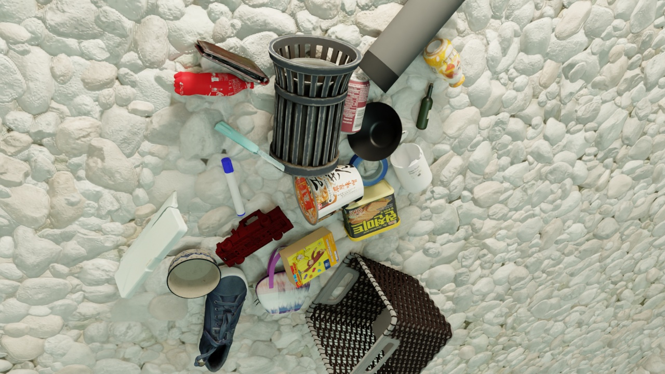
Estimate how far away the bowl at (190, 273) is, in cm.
106.5
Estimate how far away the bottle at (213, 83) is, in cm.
86.6
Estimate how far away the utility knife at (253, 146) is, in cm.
90.6
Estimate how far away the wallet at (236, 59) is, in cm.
82.7
